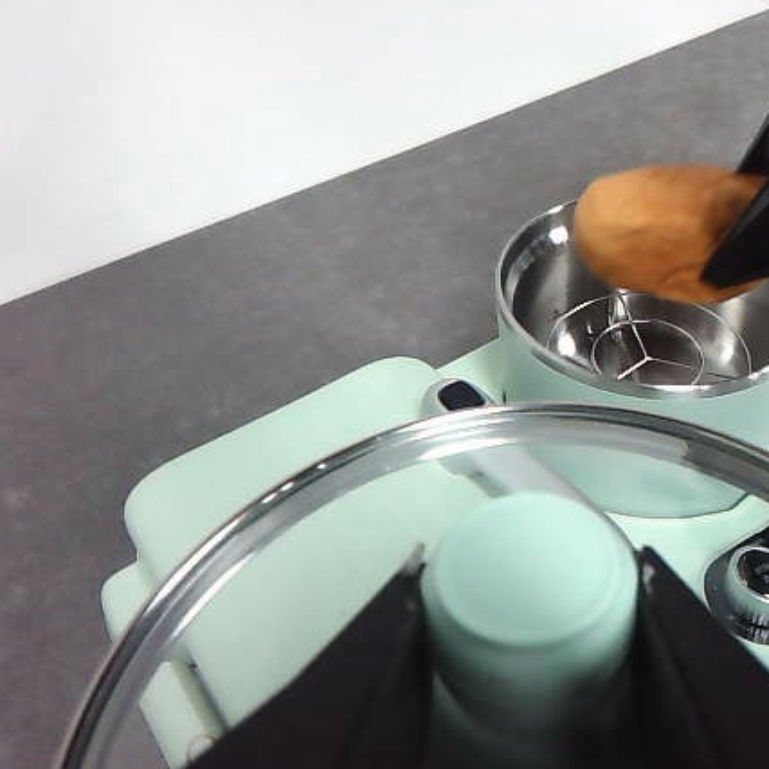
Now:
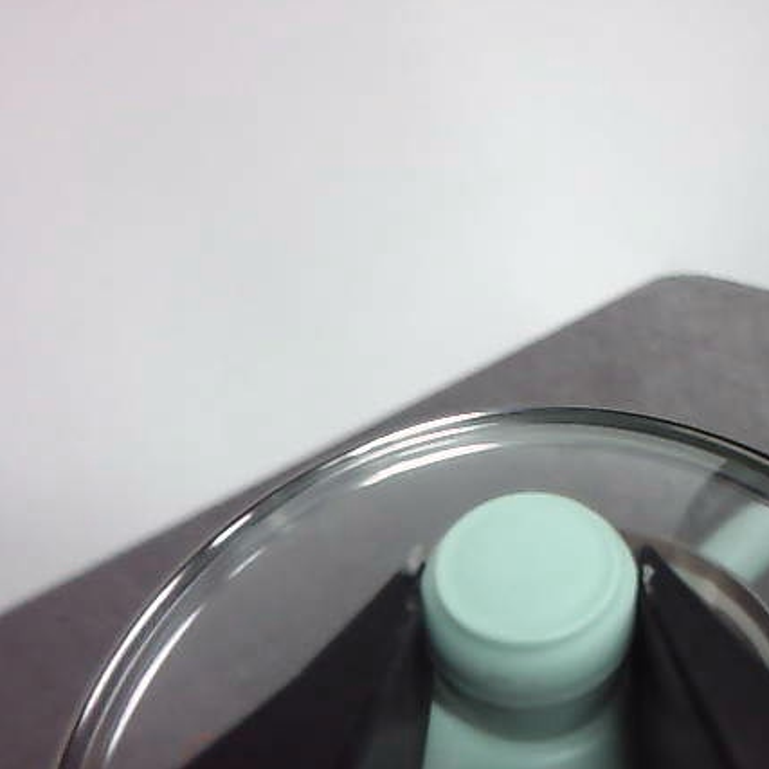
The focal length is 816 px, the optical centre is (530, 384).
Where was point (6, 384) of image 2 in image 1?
[195, 32]
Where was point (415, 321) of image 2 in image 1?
[536, 22]
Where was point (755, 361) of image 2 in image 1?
out of view
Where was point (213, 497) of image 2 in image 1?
[350, 165]
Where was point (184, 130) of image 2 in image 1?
out of view
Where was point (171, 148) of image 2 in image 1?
out of view
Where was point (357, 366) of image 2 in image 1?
[480, 60]
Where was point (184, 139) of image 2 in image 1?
out of view
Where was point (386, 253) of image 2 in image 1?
out of view
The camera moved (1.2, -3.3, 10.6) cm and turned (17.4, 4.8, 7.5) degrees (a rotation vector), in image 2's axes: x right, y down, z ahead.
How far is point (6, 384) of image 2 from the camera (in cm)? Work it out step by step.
In image 1: (195, 32)
Lens distortion: small
Corrected for the turn = (195, 32) rotated by (-17.4, -4.8, -7.5) degrees = (113, 339)
Disparity in x = 113 - 6 = 107 px
Pixels from centre = 113 - 530 = -417 px
Depth = (focal length * move right - pixels from centre * move ahead) / disparity = (816 * 1.2 - (-417) * 10.6) / 107 = (979.2 - (-4420.2)) / 107 = 5399.4 / 107 = 50.5 cm
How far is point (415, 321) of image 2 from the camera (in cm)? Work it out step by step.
In image 1: (536, 22)
Lens distortion: small
Corrected for the turn = (536, 22) rotated by (-17.4, -4.8, -7.5) degrees = (441, 296)
Disparity in x = 441 - 415 = 26 px
Pixels from centre = 441 - 530 = -89 px
Depth = (focal length * move right - pixels from centre * move ahead) / disparity = (816 * 1.2 - (-89) * 10.6) / 26 = (979.2 - (-943.4)) / 26 = 1922.6 / 26 = 73.9 cm
